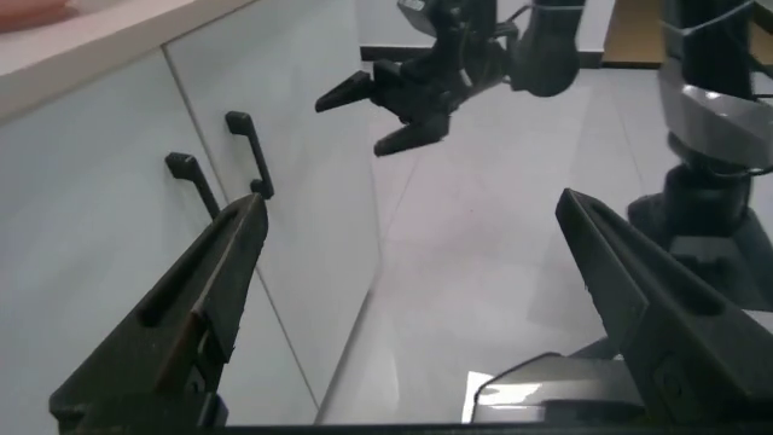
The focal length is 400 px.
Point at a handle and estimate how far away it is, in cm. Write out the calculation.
Location: (184, 167)
Edges: (172, 153), (217, 202)
Size in the image = sqrt((217 - 172)^2 + (202 - 153)^2) = 67 px
Actual size ≈ 5.4 cm
Distance from the camera = focal length * actual size / size in the image = 400 * 5.4 / 67 = 32.2 cm
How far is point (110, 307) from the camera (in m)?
0.290
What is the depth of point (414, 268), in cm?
108.8
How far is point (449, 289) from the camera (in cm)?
103.3
